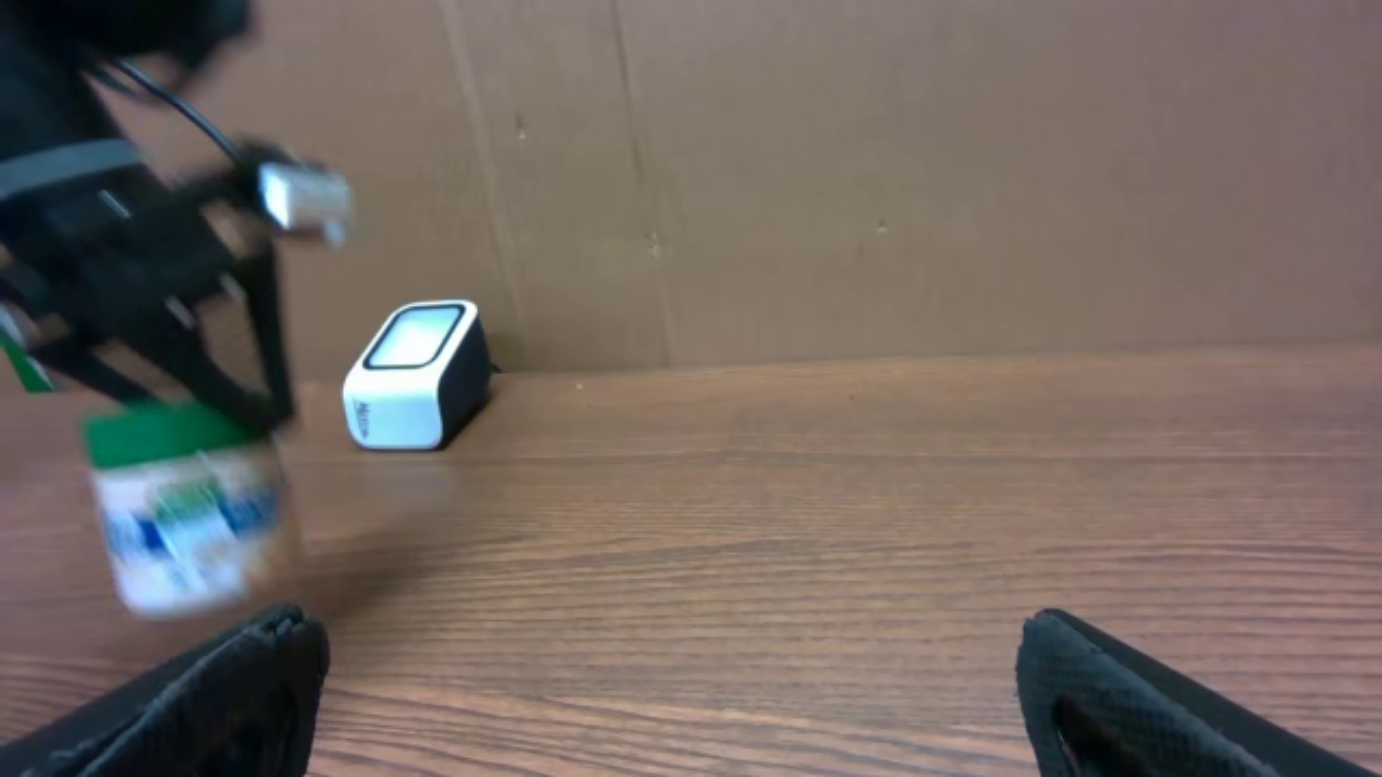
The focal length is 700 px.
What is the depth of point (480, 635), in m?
0.368
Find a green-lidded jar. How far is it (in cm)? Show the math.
Position in the image: (199, 525)
Opposite edges: (166, 405), (220, 605)
Span in the image = sqrt((220 - 166)^2 + (605 - 405)^2) = 207 px
Physical span ≈ 8.2 cm
Distance from the camera = focal length * physical span / span in the image = 700 * 8.2 / 207 = 27.7 cm
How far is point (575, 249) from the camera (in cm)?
64.0
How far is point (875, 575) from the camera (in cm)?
37.1
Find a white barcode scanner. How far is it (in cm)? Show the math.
Position in the image: (415, 389)
Opposite edges: (348, 375), (489, 375)
Span in the image = 489 - 348 = 141 px
Physical span ≈ 11.5 cm
Distance from the camera = focal length * physical span / span in the image = 700 * 11.5 / 141 = 57.1 cm
